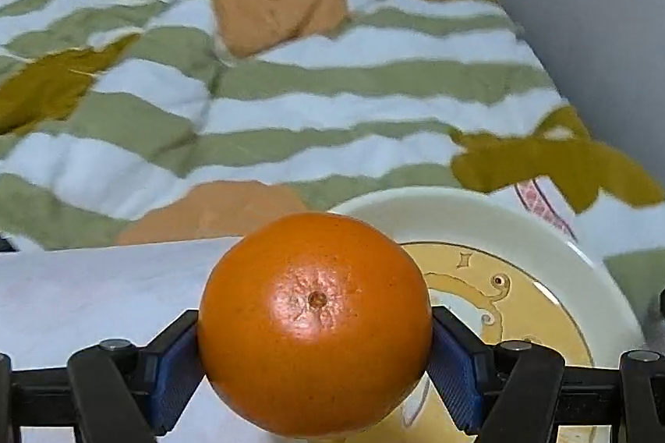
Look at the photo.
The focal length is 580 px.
gripper aperture needed for the orange located at (316, 309)? A rough figure will do.
Answer: 5 centimetres, roughly.
Hey, which is nearer the camera, the green-striped quilt located at (35, 73) or the orange located at (316, 309)?
Answer: It looks like the orange is nearer.
How far does the cream plate located at (498, 267) lie from the point of view of this shot? A rough figure will do.
Answer: Estimated at 32 centimetres.
